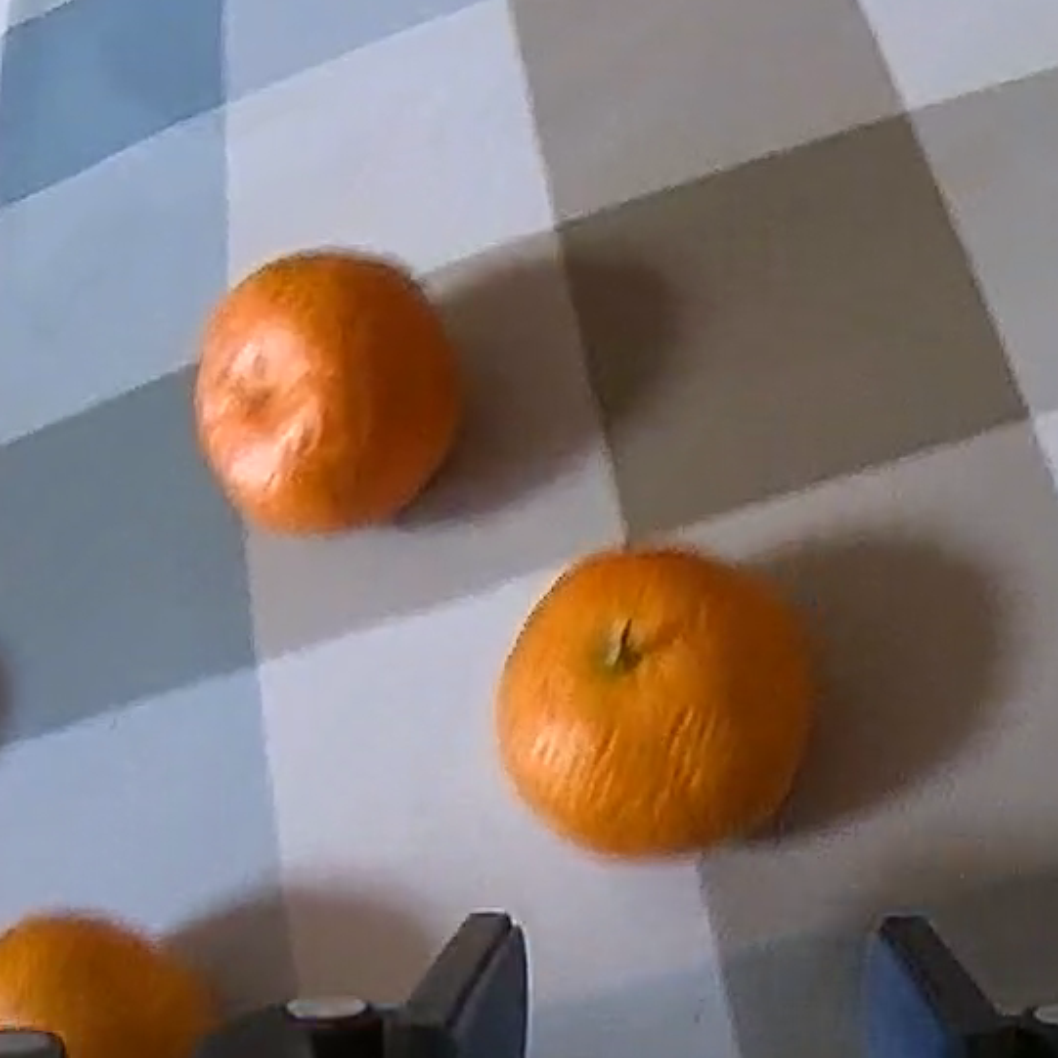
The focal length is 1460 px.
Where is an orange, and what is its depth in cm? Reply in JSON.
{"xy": [656, 691], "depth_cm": 17.9}
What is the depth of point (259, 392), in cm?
21.0
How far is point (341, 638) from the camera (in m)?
0.228
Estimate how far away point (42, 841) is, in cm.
22.8
